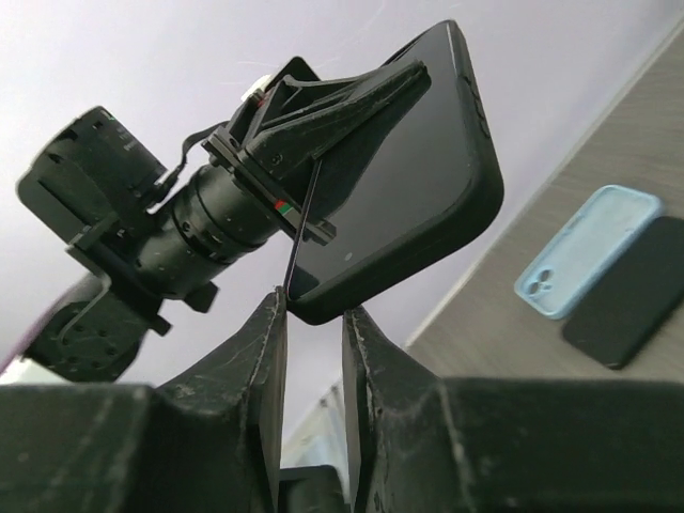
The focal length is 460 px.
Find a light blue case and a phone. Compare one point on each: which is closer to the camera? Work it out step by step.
Light blue case: at (601, 230), depth ≈ 47.2 cm
Phone: at (635, 296), depth ≈ 40.1 cm
Compare the depths: 40.1 < 47.2
Closer: phone
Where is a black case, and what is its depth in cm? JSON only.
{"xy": [447, 234], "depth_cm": 11.4}
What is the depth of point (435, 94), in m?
0.160
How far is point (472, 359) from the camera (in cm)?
53.0
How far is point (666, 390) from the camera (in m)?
0.034
